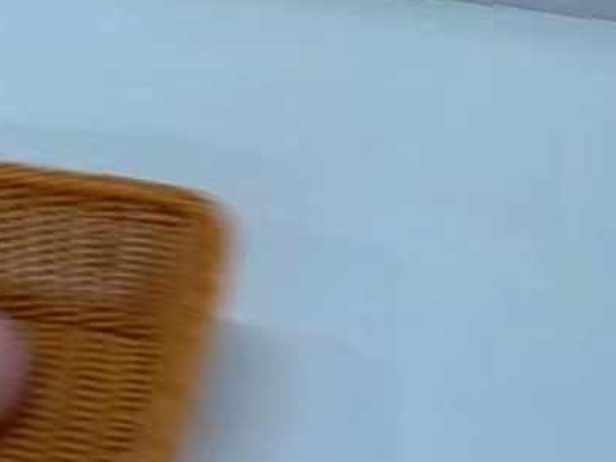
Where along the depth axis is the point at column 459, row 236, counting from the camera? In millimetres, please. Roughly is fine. 551mm
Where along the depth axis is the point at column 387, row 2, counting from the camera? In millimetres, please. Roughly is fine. 683mm
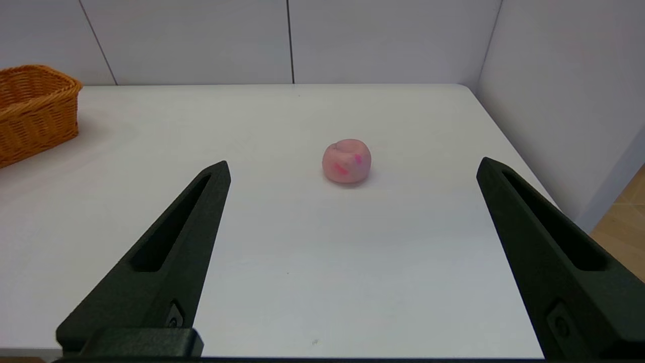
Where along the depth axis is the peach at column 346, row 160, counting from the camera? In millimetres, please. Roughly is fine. 392mm
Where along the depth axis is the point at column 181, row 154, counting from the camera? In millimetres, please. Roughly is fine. 485mm
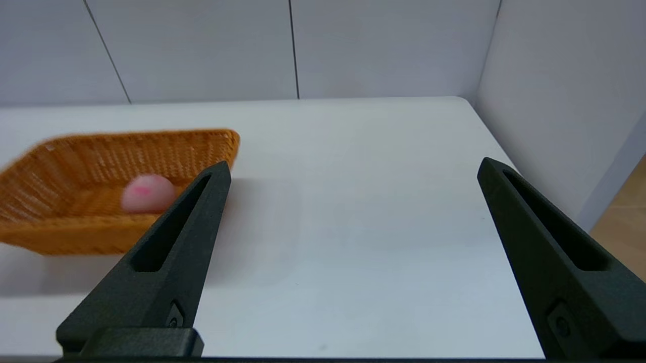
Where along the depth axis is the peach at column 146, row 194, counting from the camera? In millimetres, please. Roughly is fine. 406mm
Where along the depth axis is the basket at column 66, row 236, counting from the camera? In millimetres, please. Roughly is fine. 342mm
